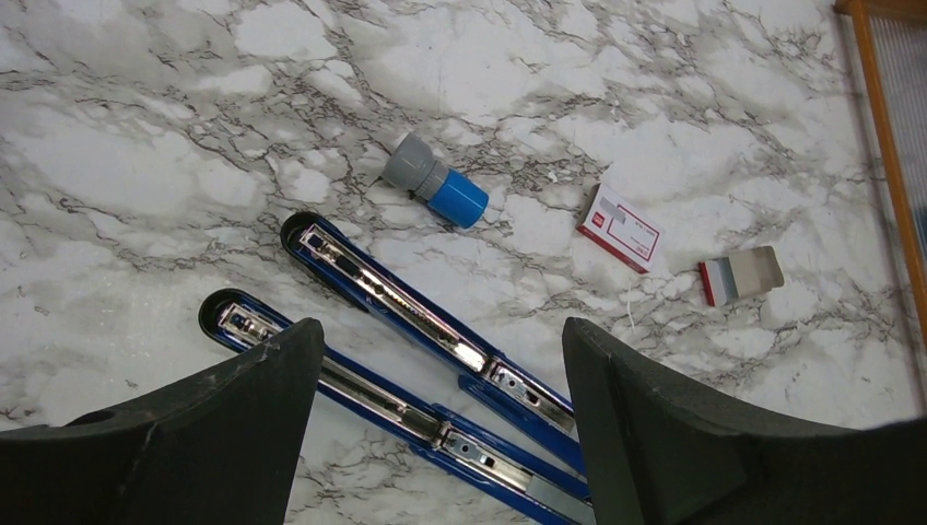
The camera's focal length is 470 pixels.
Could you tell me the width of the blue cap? 3.0 cm
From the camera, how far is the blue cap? 29.3 cm
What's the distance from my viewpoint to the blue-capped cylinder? 28.3 cm
